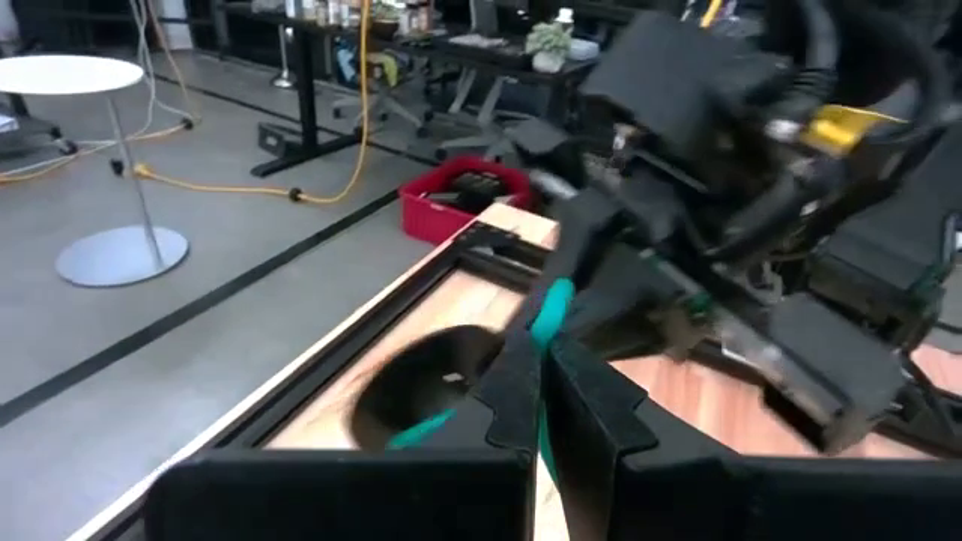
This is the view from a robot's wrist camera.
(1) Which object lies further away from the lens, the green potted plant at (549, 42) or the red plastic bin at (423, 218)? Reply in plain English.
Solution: Of the green potted plant at (549, 42) and the red plastic bin at (423, 218), the camera is farther from the red plastic bin.
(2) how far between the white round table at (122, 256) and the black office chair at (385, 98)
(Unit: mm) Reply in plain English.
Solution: distance from the white round table at (122, 256) to the black office chair at (385, 98) is roughly 1989 mm
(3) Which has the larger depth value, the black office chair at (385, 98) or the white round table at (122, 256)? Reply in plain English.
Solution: Looking at the black office chair at (385, 98) and the white round table at (122, 256), the one further back is the black office chair.
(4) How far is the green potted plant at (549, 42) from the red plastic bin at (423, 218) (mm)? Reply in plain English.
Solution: The 3D distance between the green potted plant at (549, 42) and the red plastic bin at (423, 218) comes to 875 mm.
